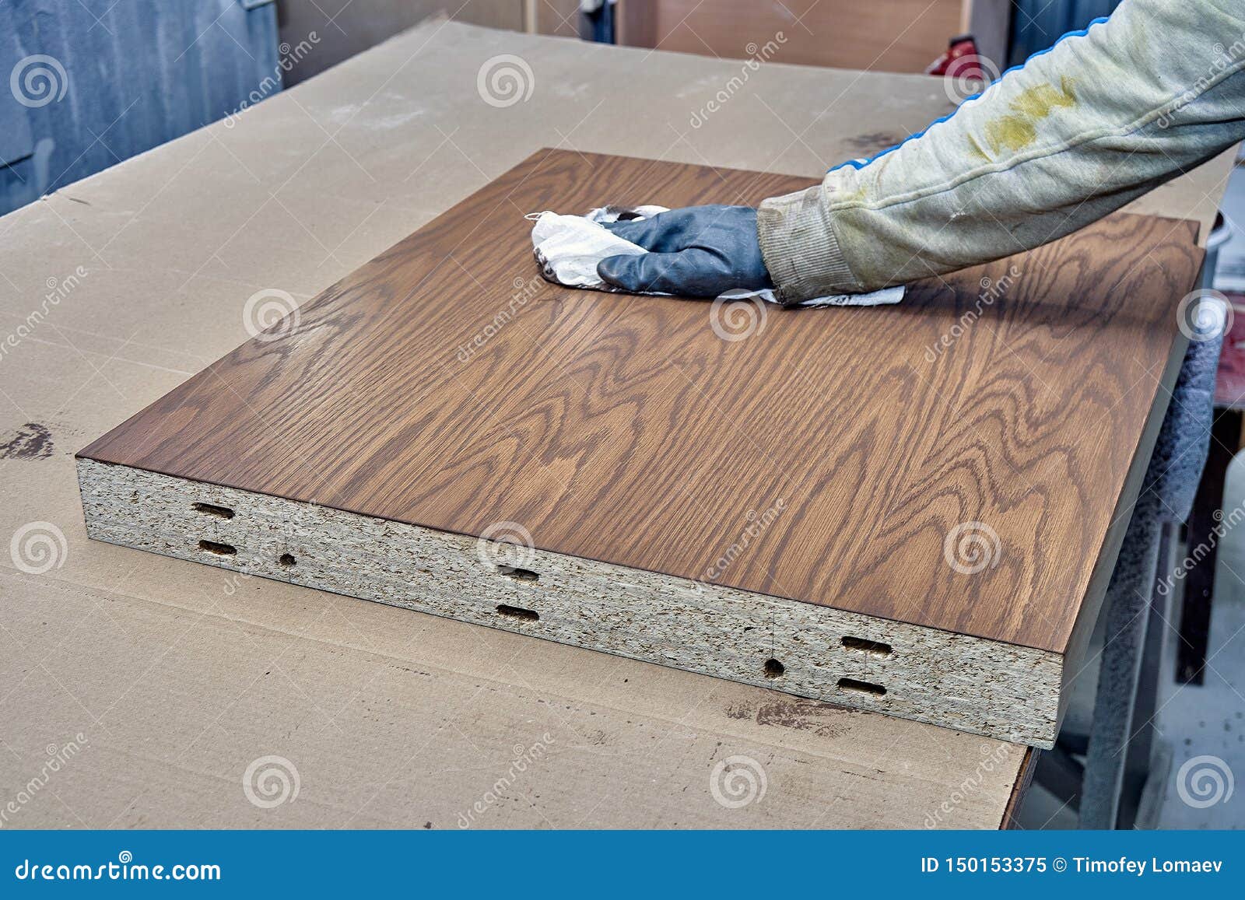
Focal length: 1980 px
Compute the depth of the surface at 657,481 in camera coordinates.
[A] 147 cm
[B] 69 cm
Answer: [A] 147 cm
From the camera's point of view, is the surface at 1194,432 or the knit cuff at pixel 802,248 farther away?
[A] the surface at 1194,432
[B] the knit cuff at pixel 802,248
Answer: [A] the surface at 1194,432
Going by depth from the camera, is the blue rubber glove at pixel 690,253 the nearer one relative to the surface at 217,667?
[A] No
[B] Yes
Answer: [A] No
Give me the depth of the white cloth rag at pixel 599,243.
[A] 120 cm
[B] 256 cm
[C] 175 cm
Answer: [C] 175 cm
Under 90 cm from the camera, the surface at 509,421?
[A] Yes
[B] No
Answer: [B] No
